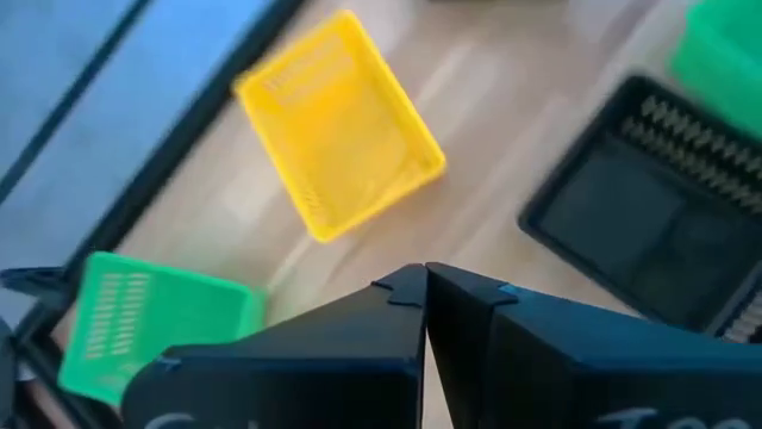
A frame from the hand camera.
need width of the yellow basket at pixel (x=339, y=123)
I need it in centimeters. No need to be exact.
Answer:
12
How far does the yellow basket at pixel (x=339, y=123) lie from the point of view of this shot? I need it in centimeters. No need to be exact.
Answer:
35
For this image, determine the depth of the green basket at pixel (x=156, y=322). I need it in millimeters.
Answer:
360
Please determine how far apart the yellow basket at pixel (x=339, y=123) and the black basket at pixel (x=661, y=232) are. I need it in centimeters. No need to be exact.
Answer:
27
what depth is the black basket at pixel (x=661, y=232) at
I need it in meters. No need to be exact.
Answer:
0.27
